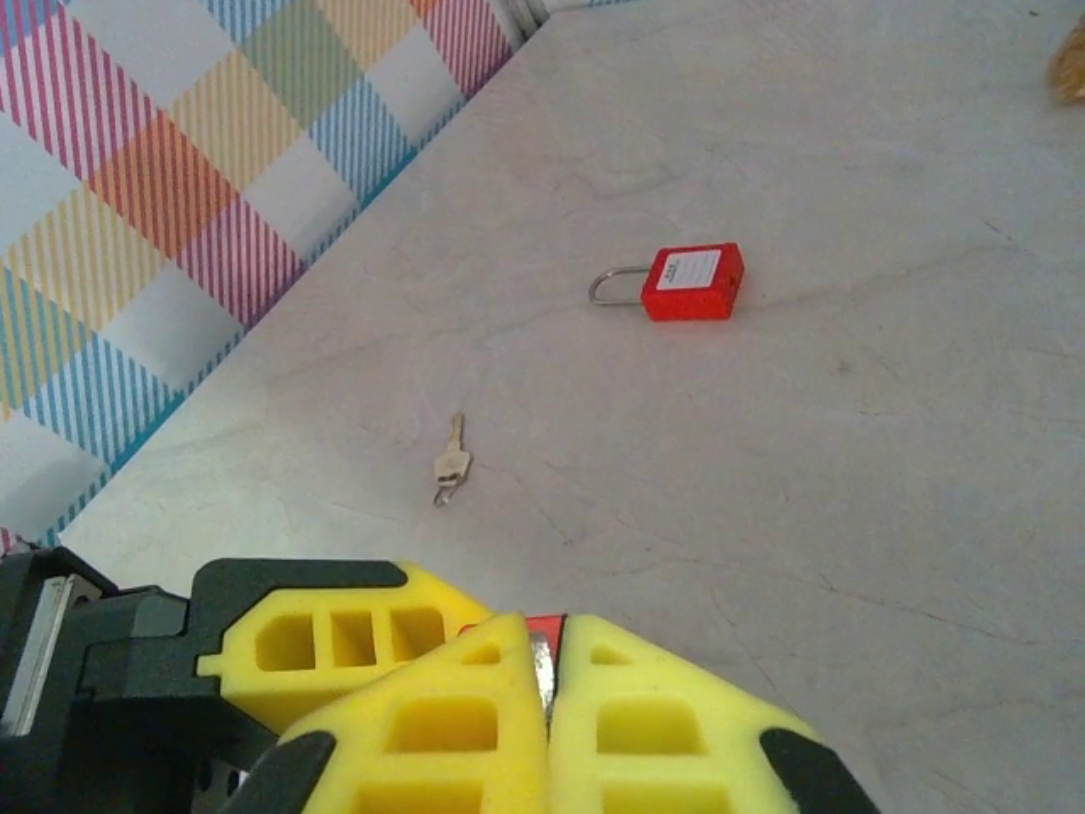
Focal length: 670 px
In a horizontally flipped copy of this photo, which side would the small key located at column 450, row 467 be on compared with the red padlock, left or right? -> right
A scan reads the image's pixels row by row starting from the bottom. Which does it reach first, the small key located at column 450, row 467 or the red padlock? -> the small key
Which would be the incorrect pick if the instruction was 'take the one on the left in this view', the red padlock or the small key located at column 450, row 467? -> the red padlock
